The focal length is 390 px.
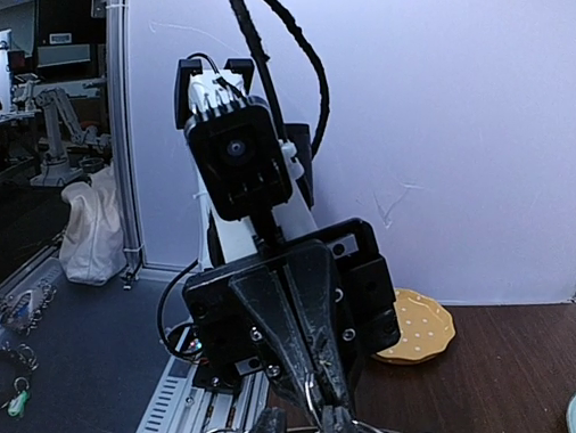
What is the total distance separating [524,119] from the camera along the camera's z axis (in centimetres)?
61.0

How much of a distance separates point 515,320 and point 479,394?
8.81 inches

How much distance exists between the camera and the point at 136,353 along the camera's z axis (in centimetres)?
54.5

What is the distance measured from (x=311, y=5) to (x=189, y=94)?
29.1 centimetres

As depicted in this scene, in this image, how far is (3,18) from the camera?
424.9 centimetres

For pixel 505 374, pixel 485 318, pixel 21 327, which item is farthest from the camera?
pixel 485 318

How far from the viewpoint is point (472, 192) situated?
0.67m

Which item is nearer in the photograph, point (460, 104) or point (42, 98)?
point (460, 104)

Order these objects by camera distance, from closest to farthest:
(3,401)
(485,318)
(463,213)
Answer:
(3,401), (485,318), (463,213)

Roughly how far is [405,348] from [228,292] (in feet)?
1.53

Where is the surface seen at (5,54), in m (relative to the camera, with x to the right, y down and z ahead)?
(-2.913, -1.652, 2.993)

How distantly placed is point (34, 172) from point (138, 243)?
12.426 feet

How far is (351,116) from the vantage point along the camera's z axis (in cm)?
64.5

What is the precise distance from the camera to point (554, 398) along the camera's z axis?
17.55 inches

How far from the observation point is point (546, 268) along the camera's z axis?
72.0 centimetres

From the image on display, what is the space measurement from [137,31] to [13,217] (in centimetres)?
297.3

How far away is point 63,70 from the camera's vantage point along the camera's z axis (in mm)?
4867

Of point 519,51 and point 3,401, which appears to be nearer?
point 3,401

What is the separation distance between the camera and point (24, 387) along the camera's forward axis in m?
0.44

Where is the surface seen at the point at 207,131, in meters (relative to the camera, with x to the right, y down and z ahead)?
(-0.032, -0.034, 0.150)

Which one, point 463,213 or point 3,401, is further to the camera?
point 463,213

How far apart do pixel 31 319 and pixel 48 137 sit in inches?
31.41

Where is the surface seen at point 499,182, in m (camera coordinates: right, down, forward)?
(0.403, -0.064, 0.662)
